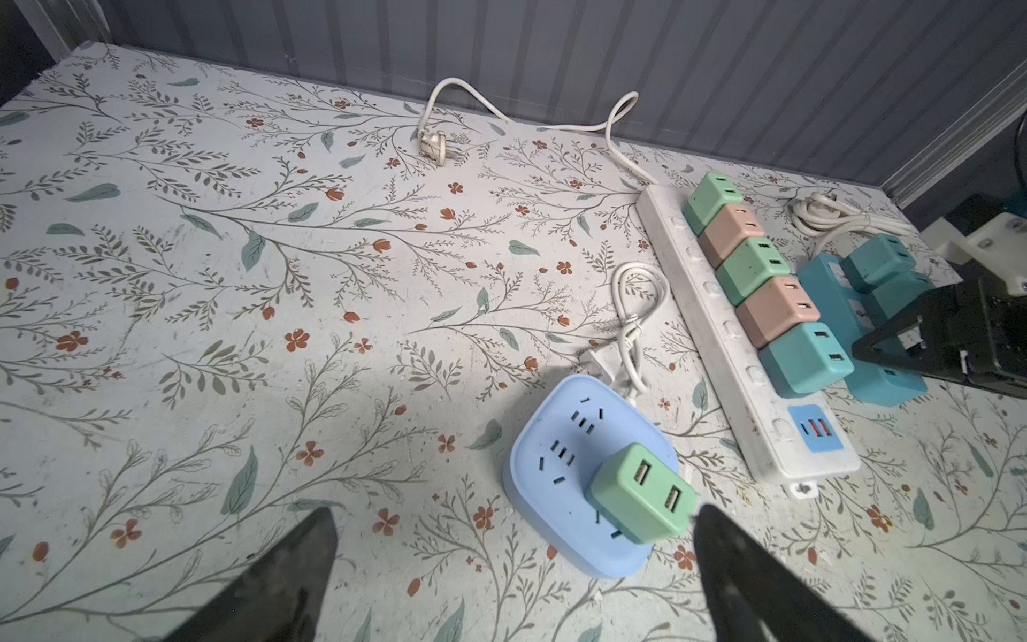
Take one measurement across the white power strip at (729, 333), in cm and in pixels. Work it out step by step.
Real size ≈ 30.1 cm
Endpoints: (646, 188), (816, 484)
Size in pixels = √((816 - 646)² + (484 - 188)²) = 341 px
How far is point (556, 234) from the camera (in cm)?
38.0
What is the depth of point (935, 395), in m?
0.371
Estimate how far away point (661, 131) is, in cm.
55.5
